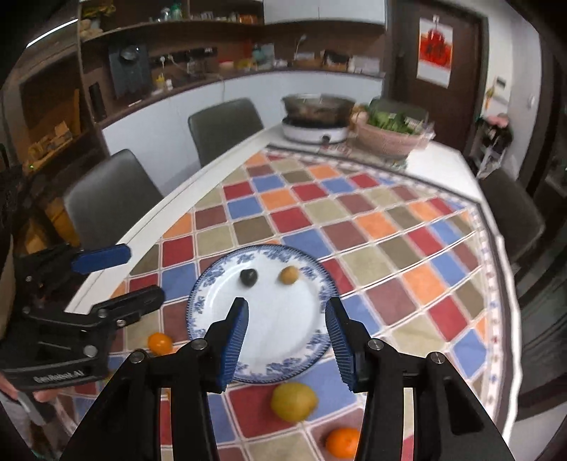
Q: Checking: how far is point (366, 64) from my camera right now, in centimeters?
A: approx. 131 centimeters
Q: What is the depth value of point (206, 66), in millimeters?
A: approx. 1122 millimeters
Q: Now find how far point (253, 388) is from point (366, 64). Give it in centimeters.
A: approx. 217 centimeters
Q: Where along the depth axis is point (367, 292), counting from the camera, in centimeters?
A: approx. 31 centimeters
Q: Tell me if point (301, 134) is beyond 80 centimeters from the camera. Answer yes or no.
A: no
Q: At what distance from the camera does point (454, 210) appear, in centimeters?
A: approx. 44 centimeters
